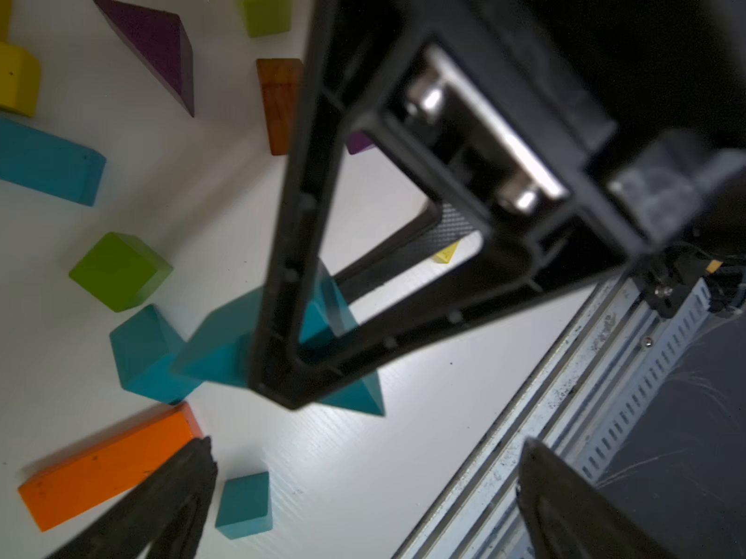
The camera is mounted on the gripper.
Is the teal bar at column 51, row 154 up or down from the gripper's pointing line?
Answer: Up.
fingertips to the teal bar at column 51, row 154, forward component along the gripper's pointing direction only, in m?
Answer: 0.115 metres.
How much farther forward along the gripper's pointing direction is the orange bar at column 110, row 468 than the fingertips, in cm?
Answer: 5.5 centimetres.
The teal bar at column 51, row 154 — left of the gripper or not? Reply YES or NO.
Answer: YES.
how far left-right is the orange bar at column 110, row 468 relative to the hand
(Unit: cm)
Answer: Left 15.1 centimetres.
